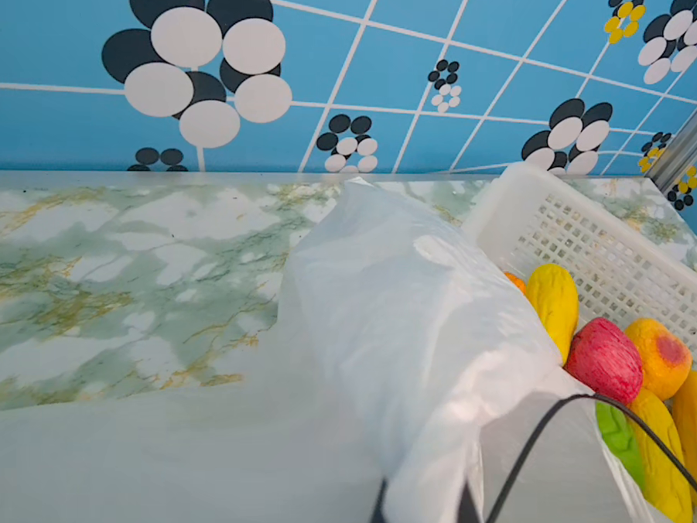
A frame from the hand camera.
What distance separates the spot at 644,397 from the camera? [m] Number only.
0.469
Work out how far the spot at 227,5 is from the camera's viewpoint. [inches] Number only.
16.8
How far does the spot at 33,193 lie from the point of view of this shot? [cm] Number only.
47.0
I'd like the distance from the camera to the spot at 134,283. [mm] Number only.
449
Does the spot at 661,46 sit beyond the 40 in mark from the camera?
No.
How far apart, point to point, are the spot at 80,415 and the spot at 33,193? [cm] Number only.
20.0
